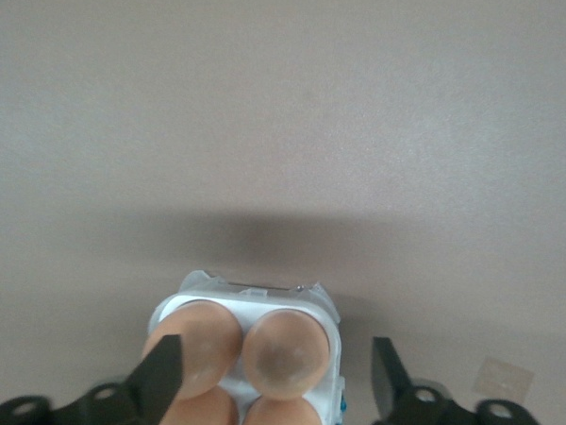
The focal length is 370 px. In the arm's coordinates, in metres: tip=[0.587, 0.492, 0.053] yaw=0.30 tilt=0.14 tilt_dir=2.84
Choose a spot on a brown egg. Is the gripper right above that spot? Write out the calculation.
Brown egg: pixel (286, 345)
Where the gripper would land: (280, 348)
Offset right in the picture ≈ 0.003 m
Offset up in the picture ≈ 0.001 m
Picture right, in the arm's axes = (cos(yaw), sin(yaw)) = (cos(0.30), sin(0.30)) = (0.955, 0.296)
Picture up, in the arm's axes = (-sin(yaw), cos(yaw)) = (-0.296, 0.955)
Move = offset right × picture right + offset up × picture up = 0.003 × (0.955, 0.296) + 0.001 × (-0.296, 0.955) = (0.003, 0.002) m
Goal = tip + move = (0.587, 0.492) + (0.003, 0.002) = (0.590, 0.494) m
Length of the move = √(0.003² + 0.002²) = 0.004 m
Lined up (within 0.02 m)? 0.004 < 0.02, so yes
